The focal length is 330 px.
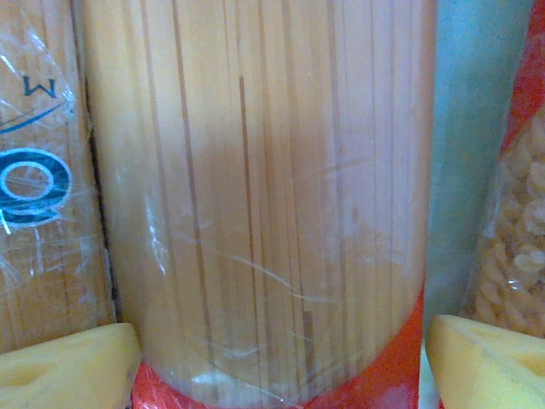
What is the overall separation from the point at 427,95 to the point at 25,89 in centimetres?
8.5

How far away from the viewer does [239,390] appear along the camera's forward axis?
0.079 meters

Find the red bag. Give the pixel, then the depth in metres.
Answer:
(520, 238), 0.090 metres

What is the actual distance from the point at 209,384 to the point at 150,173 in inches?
2.05

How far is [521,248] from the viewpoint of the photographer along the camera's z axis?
0.293ft

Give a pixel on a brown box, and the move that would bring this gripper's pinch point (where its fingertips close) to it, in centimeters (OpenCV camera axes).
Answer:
(43, 213), offset (-5.3, -3.5, -2.0)

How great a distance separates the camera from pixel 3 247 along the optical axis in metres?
0.070

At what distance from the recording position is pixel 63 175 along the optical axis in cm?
7.4

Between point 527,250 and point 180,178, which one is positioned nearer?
point 180,178

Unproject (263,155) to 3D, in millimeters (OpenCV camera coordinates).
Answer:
(-2, -10, 67)

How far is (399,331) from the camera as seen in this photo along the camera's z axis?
0.084m

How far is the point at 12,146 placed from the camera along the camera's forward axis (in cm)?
6.7

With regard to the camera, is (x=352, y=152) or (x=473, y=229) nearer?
(x=352, y=152)

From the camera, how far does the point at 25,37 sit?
6.5cm

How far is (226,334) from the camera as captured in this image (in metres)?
0.076

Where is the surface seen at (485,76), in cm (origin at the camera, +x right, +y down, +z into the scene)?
(5.7, -3.5, 8.9)

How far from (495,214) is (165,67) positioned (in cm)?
9.5

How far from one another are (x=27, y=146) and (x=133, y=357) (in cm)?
5.4
